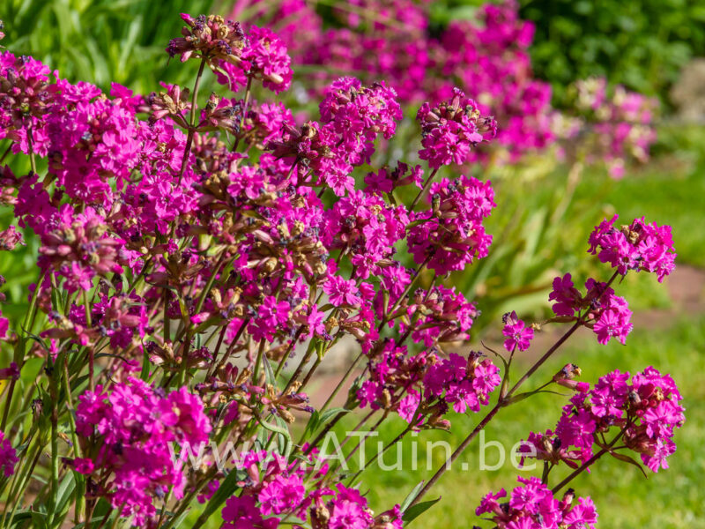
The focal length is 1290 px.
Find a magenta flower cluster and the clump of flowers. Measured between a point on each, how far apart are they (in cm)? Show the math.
Magenta flower cluster: pixel (614, 413), depth ~ 75.8 cm
Clump of flowers: pixel (137, 443), depth ~ 64.9 cm
Offset in the image plane ~ 26.1 cm
Depth offset = 75.8 - 64.9 = 10.9 cm
Distance = sqrt(offset in the image plane**2 + depth offset**2) = sqrt(26.1**2 + 10.9**2) = 28.3 cm
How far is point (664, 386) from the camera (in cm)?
75.9
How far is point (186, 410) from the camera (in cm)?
65.3
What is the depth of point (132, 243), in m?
0.75
